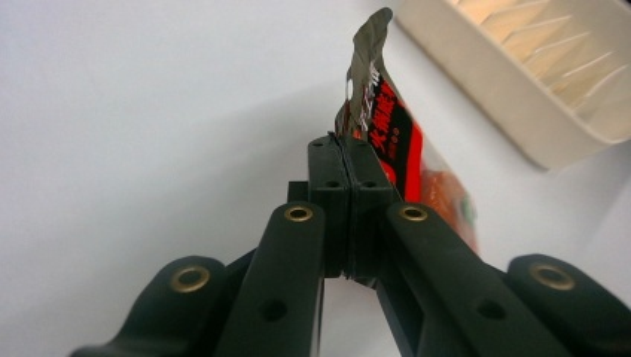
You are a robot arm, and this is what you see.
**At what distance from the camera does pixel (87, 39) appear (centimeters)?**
Maybe 20.2 cm.

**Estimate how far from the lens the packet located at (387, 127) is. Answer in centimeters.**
Looks like 13.6 cm.

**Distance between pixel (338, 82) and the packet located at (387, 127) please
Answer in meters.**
It's about 0.139 m.

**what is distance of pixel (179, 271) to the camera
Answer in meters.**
0.062 m from the camera.

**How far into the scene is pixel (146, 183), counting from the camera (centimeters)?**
Pixel (146, 183) sits about 16.5 cm away.

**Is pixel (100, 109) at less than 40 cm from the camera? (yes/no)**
yes

